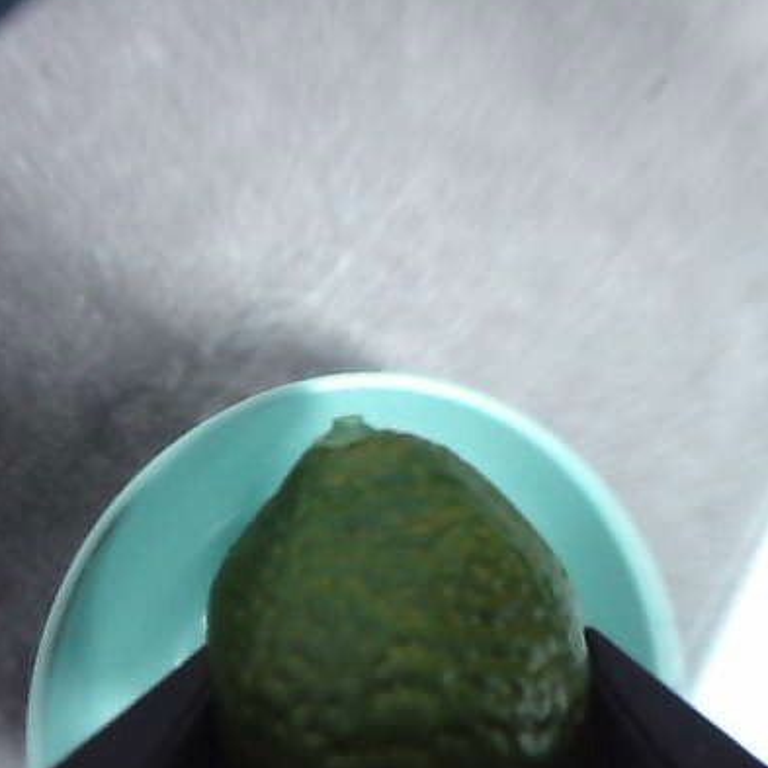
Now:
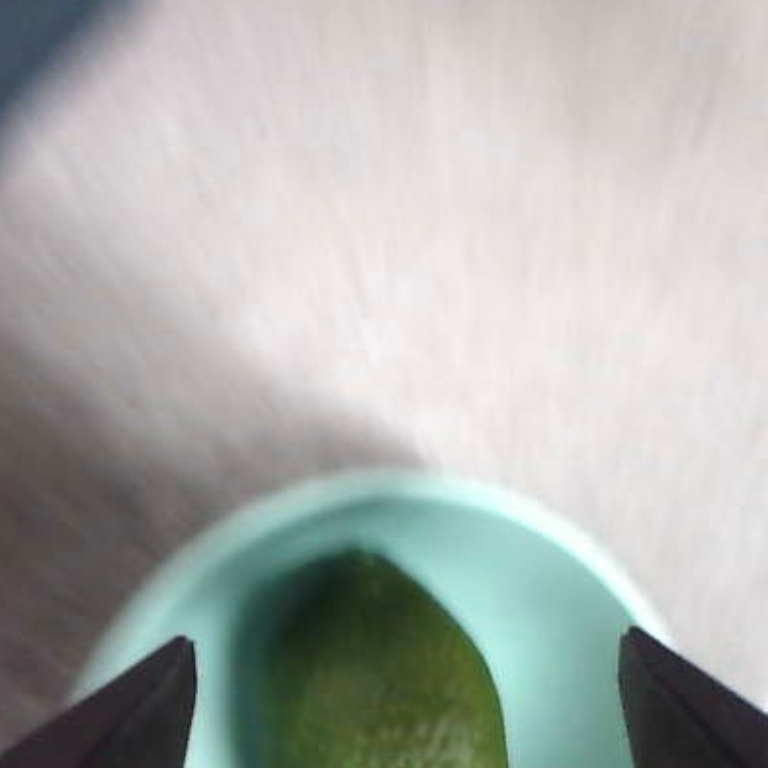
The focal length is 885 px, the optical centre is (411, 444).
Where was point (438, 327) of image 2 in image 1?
[410, 258]
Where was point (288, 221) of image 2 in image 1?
[267, 146]
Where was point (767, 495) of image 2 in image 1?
[710, 436]
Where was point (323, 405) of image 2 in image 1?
[298, 324]
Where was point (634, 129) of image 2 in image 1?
[594, 90]
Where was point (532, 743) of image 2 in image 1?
hidden
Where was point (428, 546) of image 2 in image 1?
hidden
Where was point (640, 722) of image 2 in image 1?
on the gripper
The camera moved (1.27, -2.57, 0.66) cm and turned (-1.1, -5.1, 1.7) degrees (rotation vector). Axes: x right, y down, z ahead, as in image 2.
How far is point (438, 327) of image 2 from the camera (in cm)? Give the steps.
Match in image 1: (410, 258)
Lens distortion: small
Corrected for the turn = (410, 258) rotated by (1.1, 5.1, -1.7) degrees = (483, 238)
Parallax in y = 238 - 327 = -89 px
Pixels from centre = 238 - 444 = -206 px
Depth = (focal length · move down - pixels from centre · move ahead) / parallax = (885 · (-2.57) - (-206) · 0.66) / (-89) = (-2274.45 - (-135.96)) / (-89) = -2138.49 / (-89) = 24.0 cm
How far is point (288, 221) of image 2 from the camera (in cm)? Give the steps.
Match in image 1: (267, 146)
Lens distortion: small
Corrected for the turn = (267, 146) rotated by (1.1, 5.1, -1.7) degrees = (337, 134)
Parallax in y = 134 - 221 = -87 px
Pixels from centre = 134 - 444 = -310 px
Depth = (focal length · move down - pixels from centre · move ahead) / parallax = (885 · (-2.57) - (-310) · 0.66) / (-87) = (-2274.45 - (-204.6)) / (-87) = -2069.85 / (-87) = 23.8 cm
